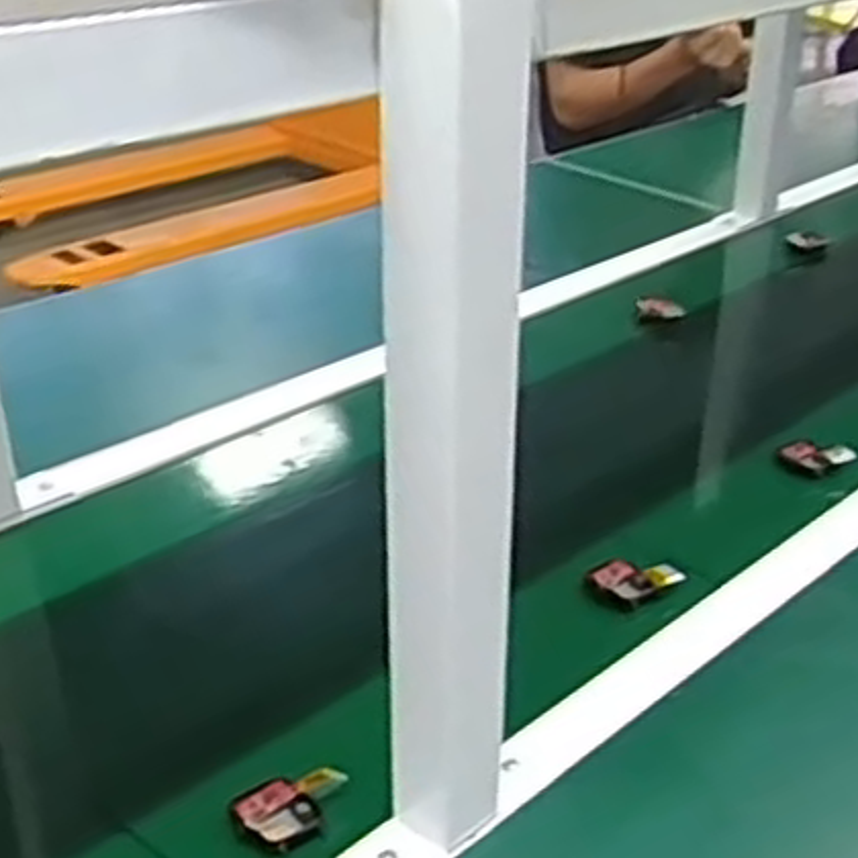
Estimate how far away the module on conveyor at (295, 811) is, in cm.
67.8
